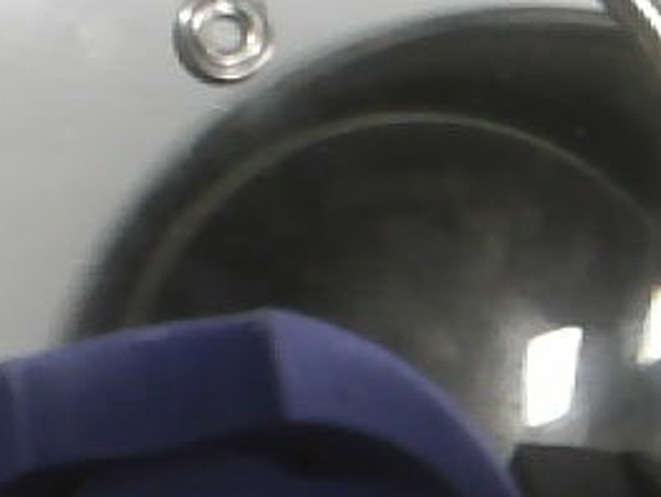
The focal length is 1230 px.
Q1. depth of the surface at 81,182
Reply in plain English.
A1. The camera is separated from the surface at 81,182 by 292mm.

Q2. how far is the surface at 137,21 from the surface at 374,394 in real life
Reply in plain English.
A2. The segment joining the surface at 374,394 and the surface at 137,21 has a length of 218mm.

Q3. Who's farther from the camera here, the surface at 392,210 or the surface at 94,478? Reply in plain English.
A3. Measured from the camera, the farther of the surface at 392,210 and the surface at 94,478 is the surface at 392,210.

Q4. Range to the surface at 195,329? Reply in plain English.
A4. The surface at 195,329 appears at a camera distance of 86mm.

